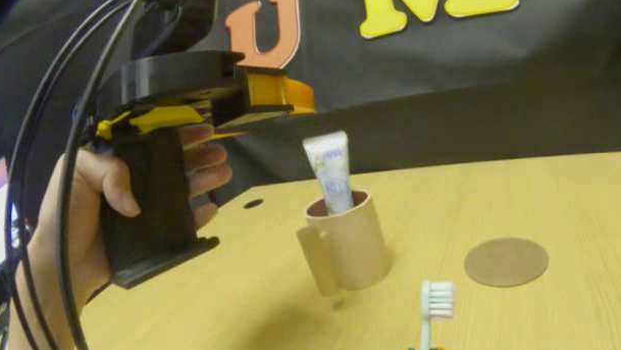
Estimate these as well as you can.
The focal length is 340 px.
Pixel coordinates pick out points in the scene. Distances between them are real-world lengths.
Measured point to point, the point at (169, 277) and the point at (314, 5) are 80 cm apart.
The toothpaste at (331, 172) is at a depth of 33 cm.
By my estimate, the point at (422, 1) is 61 cm from the camera.
The distance from the camera to the round brown coaster at (506, 262) exceeds that to the point at (514, 310) by 7 cm.
Of the point at (169, 277) and the toothbrush at (428, 301), the one sitting further away is the point at (169, 277).
Relative to the camera, the point at (314, 5) sits at a depth of 79 cm.
The point at (394, 173) appears at a camera distance of 74 cm.
